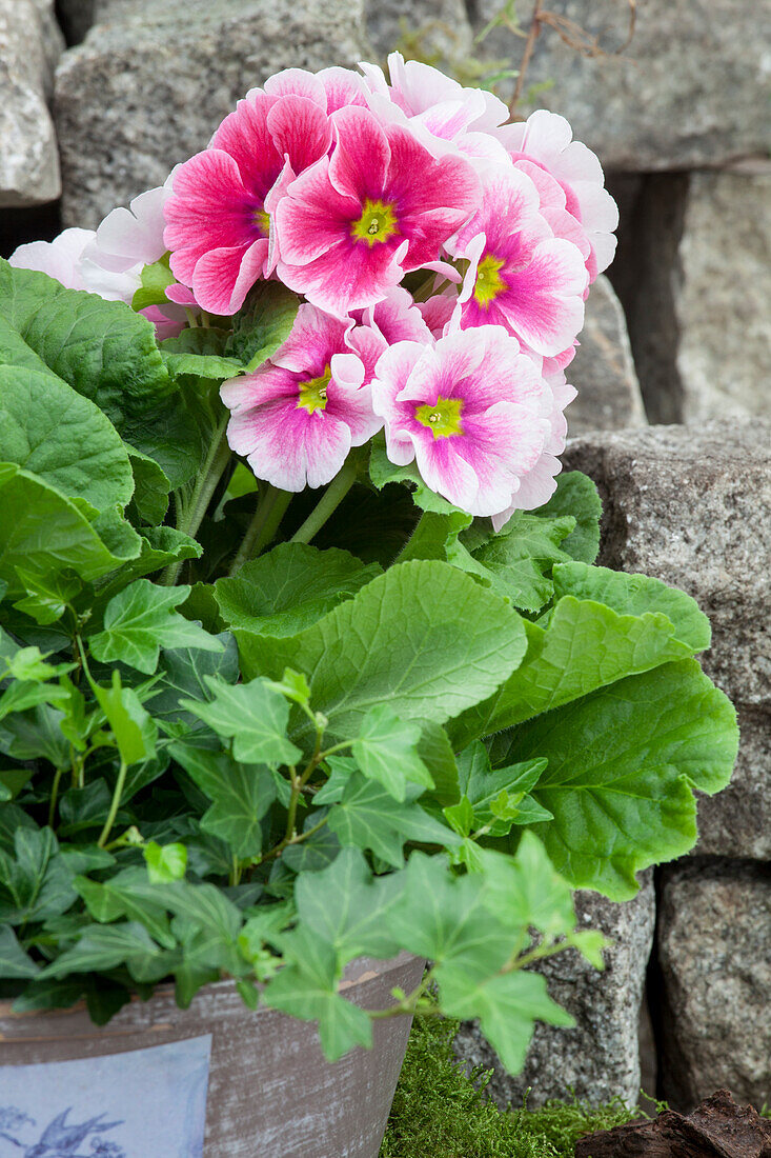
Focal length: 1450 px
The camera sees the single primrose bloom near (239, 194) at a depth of 40 cm.
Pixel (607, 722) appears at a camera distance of 40 cm.
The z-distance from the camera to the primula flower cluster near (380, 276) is 40 cm.
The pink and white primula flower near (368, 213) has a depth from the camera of 40 cm.
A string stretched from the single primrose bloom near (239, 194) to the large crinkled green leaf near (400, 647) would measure 14 cm.
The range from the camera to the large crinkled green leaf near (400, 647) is 37 cm.
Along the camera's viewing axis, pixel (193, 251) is 40 cm out.
